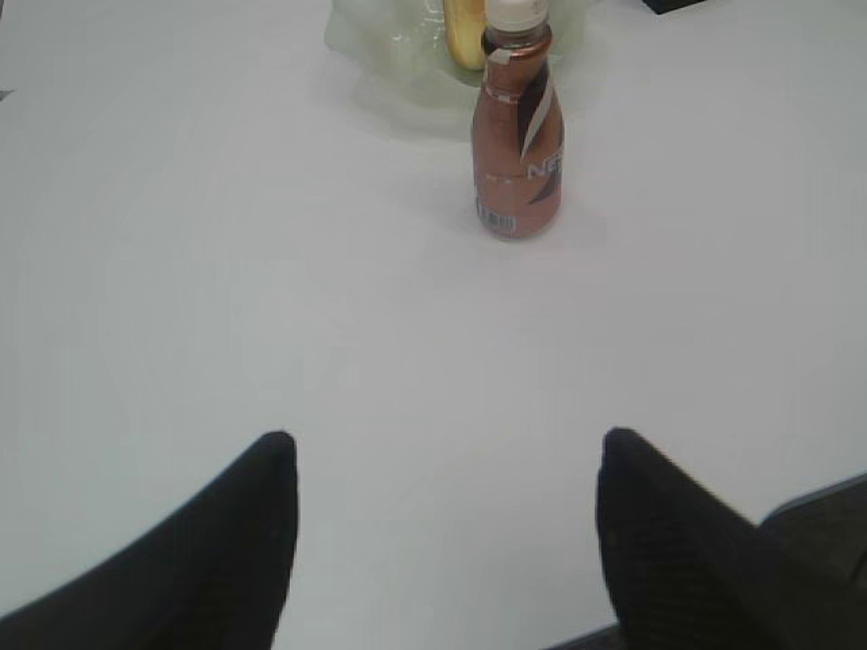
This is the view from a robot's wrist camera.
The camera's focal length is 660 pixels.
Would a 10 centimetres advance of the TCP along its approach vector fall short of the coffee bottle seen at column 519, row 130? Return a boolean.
True
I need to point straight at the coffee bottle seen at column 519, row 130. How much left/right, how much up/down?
The offset is 4.6 centimetres to the right and 2.7 centimetres up.
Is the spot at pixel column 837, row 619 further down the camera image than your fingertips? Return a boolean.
True.
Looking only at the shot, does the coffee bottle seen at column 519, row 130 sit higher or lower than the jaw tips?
The coffee bottle seen at column 519, row 130 is higher in the shot.
